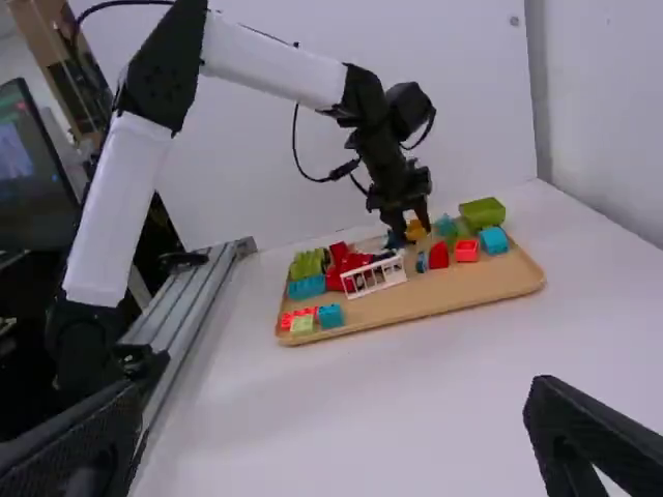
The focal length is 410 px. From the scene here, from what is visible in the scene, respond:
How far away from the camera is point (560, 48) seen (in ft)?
2.28

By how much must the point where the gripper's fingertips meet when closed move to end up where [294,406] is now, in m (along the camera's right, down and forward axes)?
(-0.044, 0.141, 0.370)

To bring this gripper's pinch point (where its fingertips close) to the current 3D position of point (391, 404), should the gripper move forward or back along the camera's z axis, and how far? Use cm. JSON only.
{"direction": "forward", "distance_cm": 33.3}

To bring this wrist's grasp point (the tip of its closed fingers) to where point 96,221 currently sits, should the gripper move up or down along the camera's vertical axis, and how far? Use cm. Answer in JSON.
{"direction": "up", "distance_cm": 6.6}

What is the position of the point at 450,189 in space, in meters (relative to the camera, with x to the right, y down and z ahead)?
(0.251, -0.135, 0.869)

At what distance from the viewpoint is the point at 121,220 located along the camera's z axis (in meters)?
0.41

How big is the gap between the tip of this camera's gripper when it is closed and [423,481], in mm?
305

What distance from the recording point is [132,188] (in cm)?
40.6

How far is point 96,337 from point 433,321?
390 mm

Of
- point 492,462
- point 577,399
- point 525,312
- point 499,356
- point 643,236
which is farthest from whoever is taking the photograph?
point 643,236

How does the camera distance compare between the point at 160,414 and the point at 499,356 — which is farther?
the point at 160,414

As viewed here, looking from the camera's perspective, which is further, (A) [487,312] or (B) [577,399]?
(A) [487,312]

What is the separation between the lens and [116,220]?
0.41m

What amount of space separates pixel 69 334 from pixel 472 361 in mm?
417

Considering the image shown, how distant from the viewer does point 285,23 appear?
2.392ft

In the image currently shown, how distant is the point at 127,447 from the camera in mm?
90

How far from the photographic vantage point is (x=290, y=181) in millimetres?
852

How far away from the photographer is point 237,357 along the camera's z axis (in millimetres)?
580

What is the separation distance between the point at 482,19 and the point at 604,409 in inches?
32.60

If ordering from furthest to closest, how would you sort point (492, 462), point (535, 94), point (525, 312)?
point (535, 94) → point (525, 312) → point (492, 462)

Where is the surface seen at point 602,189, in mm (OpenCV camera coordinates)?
(455, -107, 680)

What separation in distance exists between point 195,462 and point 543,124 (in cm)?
83.6

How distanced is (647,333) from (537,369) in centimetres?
12.2

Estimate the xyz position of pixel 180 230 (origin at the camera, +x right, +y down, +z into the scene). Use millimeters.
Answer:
(-338, -51, 902)

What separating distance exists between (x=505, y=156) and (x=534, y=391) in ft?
2.76

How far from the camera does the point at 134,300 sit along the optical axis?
120.2 cm

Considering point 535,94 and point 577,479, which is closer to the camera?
point 577,479
